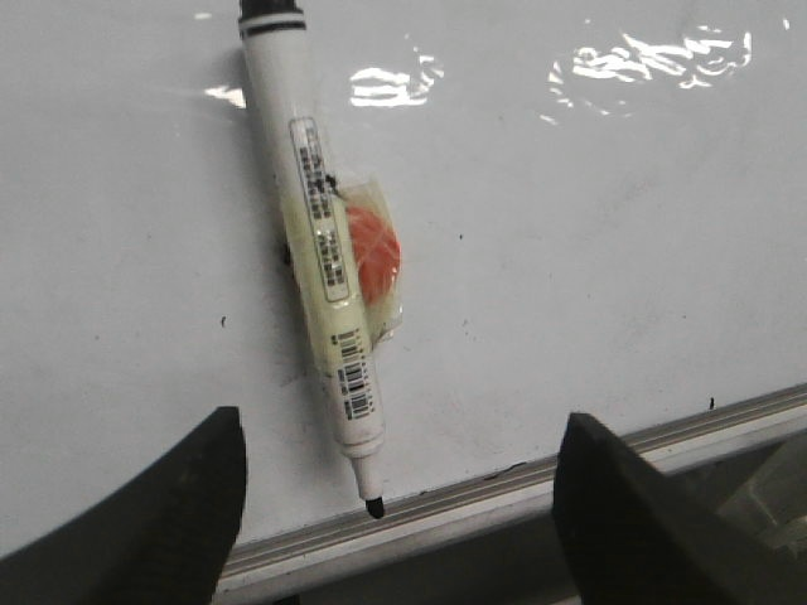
- What move in the plane at right angles to the fingers makes the tool tip face the marker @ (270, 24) head-on in inches?
- Move 1.1 in to the left and 3.0 in up to align with the marker.
- How much does the wrist need to advance for the fingertips to be even with the marker in inches?
- About 2.1 in.
